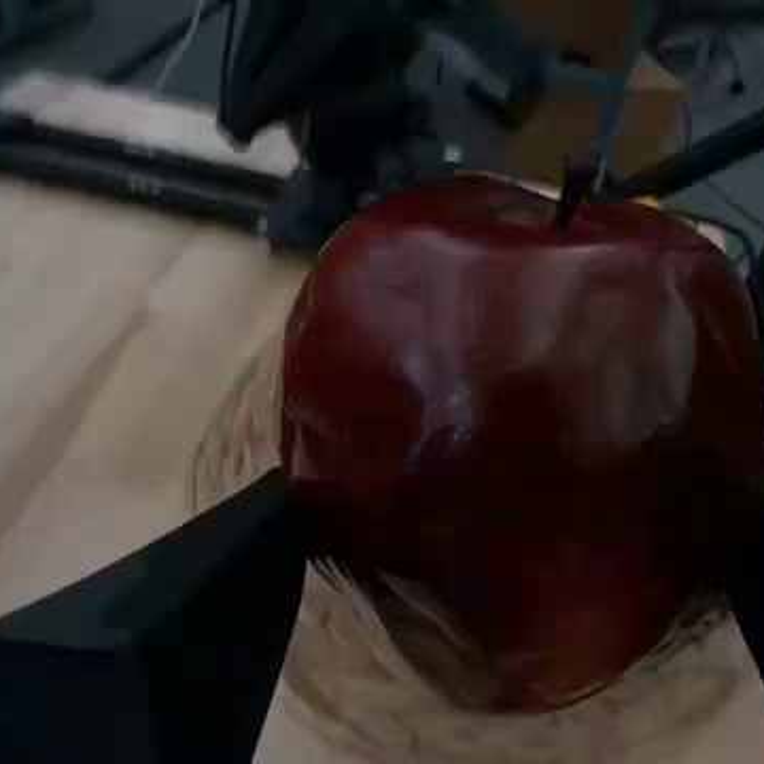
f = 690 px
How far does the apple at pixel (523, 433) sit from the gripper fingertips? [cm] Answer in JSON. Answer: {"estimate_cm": 3.4}
